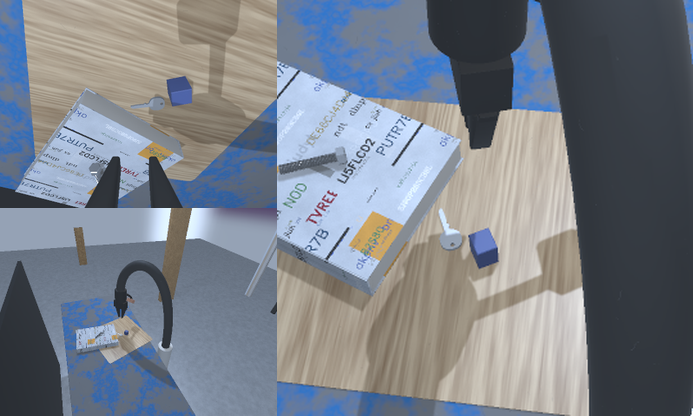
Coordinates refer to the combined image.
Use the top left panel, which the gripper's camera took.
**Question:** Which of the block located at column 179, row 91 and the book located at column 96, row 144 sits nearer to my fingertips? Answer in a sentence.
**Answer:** From the fingertips, the nearer of the block located at column 179, row 91 and the book located at column 96, row 144 is the block.

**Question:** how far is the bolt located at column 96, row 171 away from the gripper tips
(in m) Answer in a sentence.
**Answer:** The bolt located at column 96, row 171 lies roughly 0.149 m from the fingertips.

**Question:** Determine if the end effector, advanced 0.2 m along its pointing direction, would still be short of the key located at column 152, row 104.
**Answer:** No

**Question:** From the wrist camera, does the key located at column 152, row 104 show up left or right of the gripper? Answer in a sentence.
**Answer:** Relative to my fingers, the key located at column 152, row 104 is on my right.

